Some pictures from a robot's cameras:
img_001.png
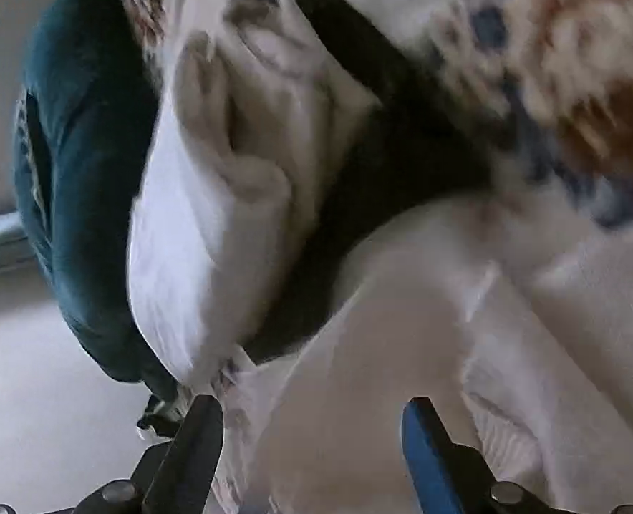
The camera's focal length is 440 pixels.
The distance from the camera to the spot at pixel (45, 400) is 178.0 cm.
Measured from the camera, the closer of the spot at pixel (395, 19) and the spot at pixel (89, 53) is the spot at pixel (395, 19).
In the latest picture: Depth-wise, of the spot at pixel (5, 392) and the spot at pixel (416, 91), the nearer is the spot at pixel (416, 91).
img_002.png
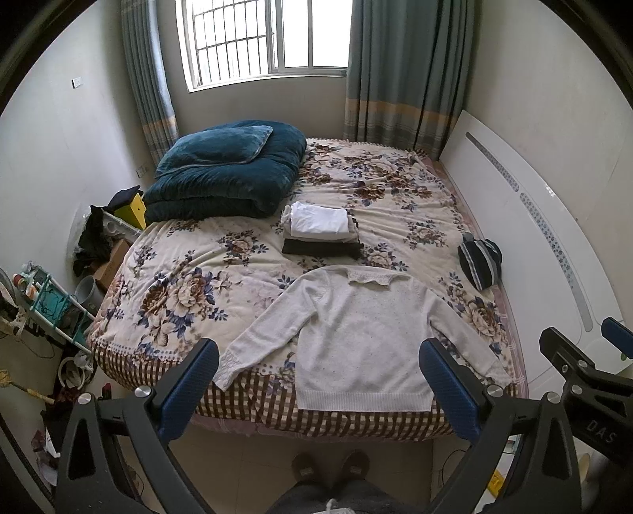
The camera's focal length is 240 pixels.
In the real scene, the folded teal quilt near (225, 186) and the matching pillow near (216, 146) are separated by 37.2 cm, point to point.
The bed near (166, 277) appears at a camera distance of 89.3 cm.
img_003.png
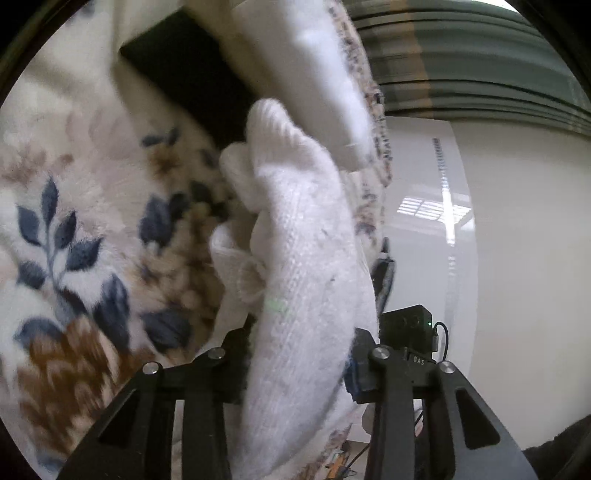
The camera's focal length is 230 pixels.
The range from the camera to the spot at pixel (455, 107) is 114.0 cm.
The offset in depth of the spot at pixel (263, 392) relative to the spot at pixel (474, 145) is -105.7 cm.
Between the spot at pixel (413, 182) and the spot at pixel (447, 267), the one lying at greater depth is the spot at pixel (413, 182).
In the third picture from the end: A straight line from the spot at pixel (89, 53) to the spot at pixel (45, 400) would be 183.2 cm long.
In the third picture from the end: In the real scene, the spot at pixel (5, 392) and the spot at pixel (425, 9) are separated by 231.9 cm, point to point.
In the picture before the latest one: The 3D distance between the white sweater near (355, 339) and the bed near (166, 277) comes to 80.2 cm.
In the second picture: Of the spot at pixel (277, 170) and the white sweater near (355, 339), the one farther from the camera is the spot at pixel (277, 170).
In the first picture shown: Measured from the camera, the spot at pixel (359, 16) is 23.3 cm away.
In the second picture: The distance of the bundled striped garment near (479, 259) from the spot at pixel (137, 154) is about 296.4 cm.
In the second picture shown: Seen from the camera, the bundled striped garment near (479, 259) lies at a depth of 89.5 cm.
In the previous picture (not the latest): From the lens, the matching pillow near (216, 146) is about 123.6 cm away.
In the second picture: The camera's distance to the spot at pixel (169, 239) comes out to 109.9 cm.
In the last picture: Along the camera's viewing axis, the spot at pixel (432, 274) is 103.2 cm out.
